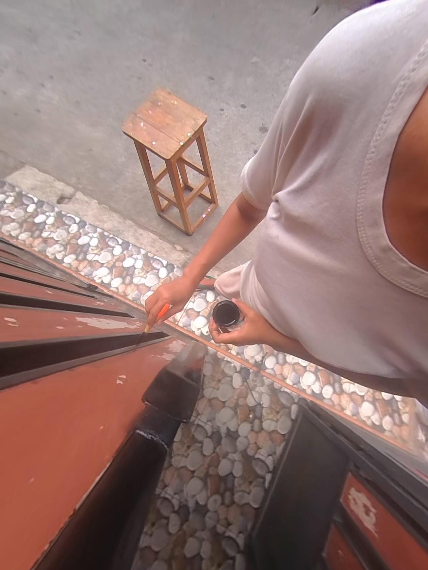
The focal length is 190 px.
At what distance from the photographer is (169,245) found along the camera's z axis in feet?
4.936

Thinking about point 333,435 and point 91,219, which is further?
point 91,219

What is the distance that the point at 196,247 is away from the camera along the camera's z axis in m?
1.524

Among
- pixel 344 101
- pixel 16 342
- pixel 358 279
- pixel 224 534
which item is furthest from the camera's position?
pixel 224 534

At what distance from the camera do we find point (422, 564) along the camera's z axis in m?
0.447

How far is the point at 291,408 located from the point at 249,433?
0.984ft

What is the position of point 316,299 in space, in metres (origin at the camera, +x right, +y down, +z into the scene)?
(0.123, 0.017, 0.226)

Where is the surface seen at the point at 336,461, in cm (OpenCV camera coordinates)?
(49.6, 71.7, 76.6)

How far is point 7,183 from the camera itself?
5.106 ft

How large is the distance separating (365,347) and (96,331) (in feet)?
1.430

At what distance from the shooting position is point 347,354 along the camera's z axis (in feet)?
0.735

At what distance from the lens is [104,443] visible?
0.438ft

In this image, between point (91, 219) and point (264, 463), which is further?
point (91, 219)

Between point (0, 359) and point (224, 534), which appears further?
point (224, 534)

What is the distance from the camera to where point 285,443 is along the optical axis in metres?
1.119

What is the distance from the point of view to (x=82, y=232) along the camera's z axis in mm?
1483

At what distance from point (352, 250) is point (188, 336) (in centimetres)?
112.7

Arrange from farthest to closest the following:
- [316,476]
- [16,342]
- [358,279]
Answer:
[316,476] → [16,342] → [358,279]

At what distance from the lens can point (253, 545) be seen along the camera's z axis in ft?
3.238

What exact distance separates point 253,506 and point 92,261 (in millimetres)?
1842

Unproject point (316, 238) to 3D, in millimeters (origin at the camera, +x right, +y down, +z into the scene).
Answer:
(109, -49, 201)

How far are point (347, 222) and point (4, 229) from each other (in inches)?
84.73

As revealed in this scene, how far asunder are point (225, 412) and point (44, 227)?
1.864 meters
